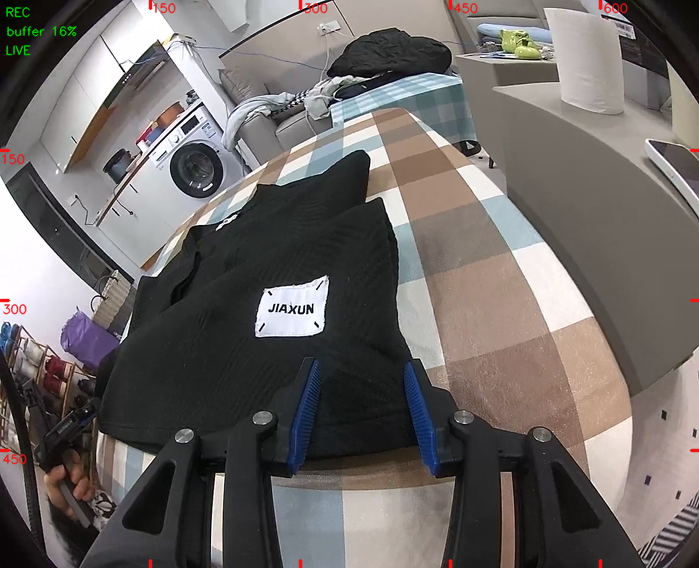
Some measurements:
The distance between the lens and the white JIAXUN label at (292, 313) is 192 mm.
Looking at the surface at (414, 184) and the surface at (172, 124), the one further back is the surface at (172, 124).
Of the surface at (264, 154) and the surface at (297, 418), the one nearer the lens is the surface at (297, 418).
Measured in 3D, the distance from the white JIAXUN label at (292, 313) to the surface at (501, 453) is 161 mm.
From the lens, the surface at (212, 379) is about 192 mm away.
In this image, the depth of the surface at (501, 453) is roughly 65 mm.
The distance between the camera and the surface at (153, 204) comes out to 2033 mm.
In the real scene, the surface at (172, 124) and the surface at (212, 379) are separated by 2460 mm, point to point.
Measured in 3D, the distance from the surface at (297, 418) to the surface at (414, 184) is 259 mm.
